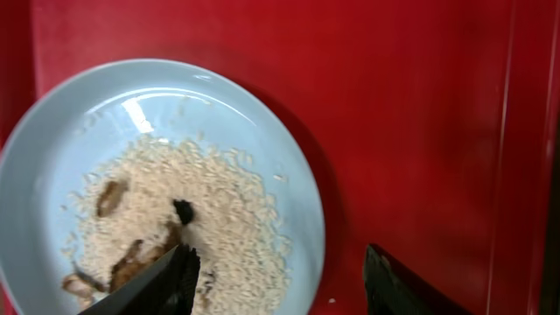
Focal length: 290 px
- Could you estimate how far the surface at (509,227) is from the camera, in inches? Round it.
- ~6 inches
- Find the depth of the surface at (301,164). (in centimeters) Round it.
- ~15 centimeters
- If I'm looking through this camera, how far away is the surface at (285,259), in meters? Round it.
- ~0.16 meters
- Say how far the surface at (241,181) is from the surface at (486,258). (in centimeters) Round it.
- ~15 centimeters
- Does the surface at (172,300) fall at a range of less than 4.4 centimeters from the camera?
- no
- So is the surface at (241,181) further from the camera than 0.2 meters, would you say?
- no
